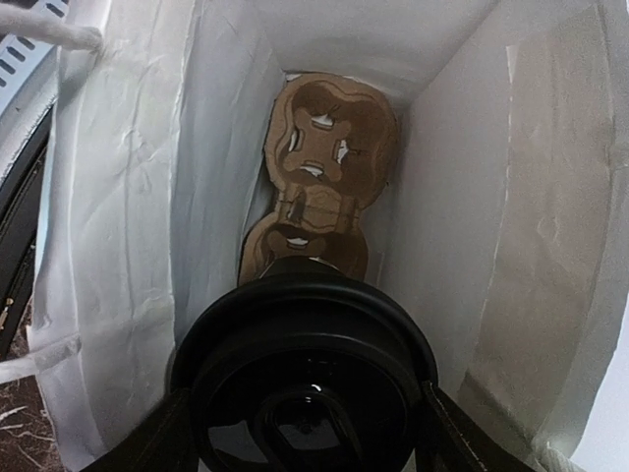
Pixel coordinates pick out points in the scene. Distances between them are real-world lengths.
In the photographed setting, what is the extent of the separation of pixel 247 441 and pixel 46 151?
0.230 metres

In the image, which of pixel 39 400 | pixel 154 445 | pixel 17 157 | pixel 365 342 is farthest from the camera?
pixel 39 400

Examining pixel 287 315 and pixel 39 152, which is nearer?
pixel 287 315

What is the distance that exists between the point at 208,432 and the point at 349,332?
0.052m

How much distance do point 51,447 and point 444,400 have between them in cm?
34.3

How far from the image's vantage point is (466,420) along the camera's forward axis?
6.8cm

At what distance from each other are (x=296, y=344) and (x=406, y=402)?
37mm

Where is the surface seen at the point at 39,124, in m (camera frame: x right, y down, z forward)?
(-0.188, -0.079, 0.178)

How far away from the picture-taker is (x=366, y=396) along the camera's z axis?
8.6cm

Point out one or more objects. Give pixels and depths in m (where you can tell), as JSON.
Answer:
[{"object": "takeout coffee", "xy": [310, 354], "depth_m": 0.085}, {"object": "brown cardboard cup carrier", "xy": [329, 138]}]

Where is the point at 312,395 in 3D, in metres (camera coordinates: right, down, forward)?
(0.002, 0.043, 0.084)

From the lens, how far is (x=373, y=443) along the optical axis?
0.087 metres

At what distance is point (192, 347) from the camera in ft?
0.311

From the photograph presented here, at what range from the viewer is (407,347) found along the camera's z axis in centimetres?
9.5

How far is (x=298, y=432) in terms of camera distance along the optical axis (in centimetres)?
8.7

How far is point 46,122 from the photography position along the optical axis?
181 mm

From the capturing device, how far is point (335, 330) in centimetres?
8.4

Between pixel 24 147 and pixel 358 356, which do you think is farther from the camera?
pixel 24 147
